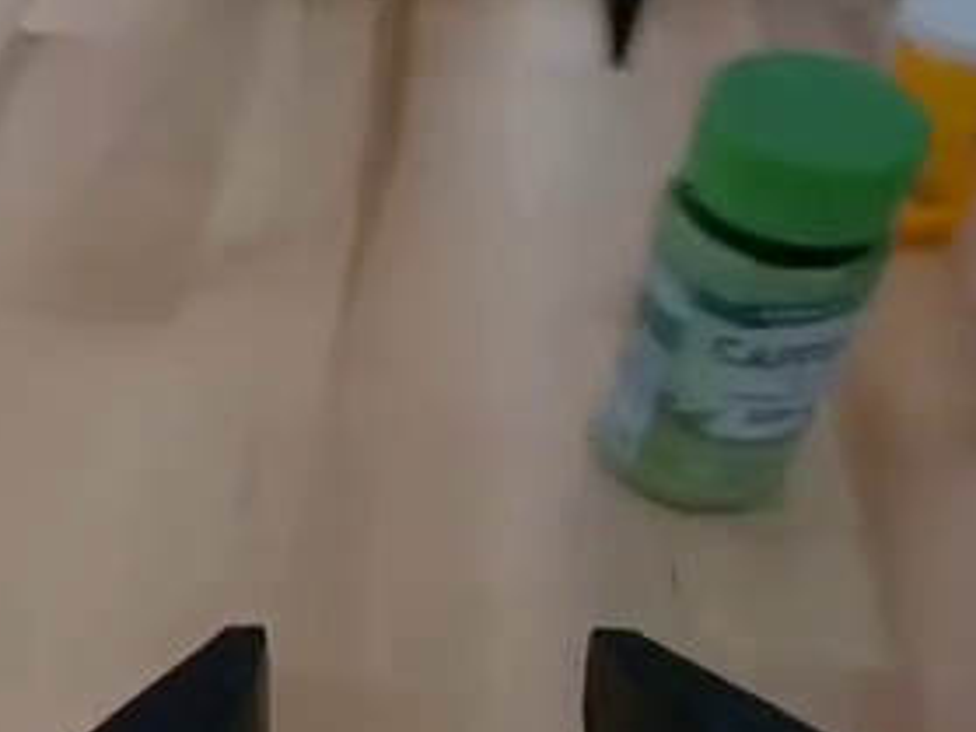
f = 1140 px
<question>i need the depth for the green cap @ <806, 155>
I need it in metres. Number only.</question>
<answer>0.210</answer>
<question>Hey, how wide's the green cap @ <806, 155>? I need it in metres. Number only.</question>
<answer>0.041</answer>
